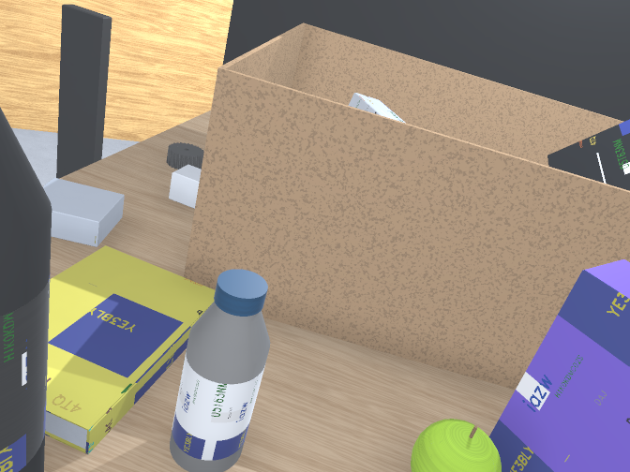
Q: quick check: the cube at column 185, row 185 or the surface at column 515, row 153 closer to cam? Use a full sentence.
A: Of the cube at column 185, row 185 and the surface at column 515, row 153, the lower depth value goes to the cube at column 185, row 185.
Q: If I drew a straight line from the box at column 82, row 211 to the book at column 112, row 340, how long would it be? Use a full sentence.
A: The distance separating the box at column 82, row 211 and the book at column 112, row 340 is roughly 19.0 centimetres.
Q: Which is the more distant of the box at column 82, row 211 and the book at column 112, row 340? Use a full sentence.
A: In terms of distance to the camera, between the box at column 82, row 211 and the book at column 112, row 340 the larger belongs to the box.
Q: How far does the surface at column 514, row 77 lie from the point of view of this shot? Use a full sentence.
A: From where the picture was taken, the surface at column 514, row 77 is about 92.1 centimetres away.
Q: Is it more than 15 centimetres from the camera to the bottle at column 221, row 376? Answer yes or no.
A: yes
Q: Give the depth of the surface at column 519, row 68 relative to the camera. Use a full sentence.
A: From where the picture was taken, the surface at column 519, row 68 is about 91.3 centimetres away.
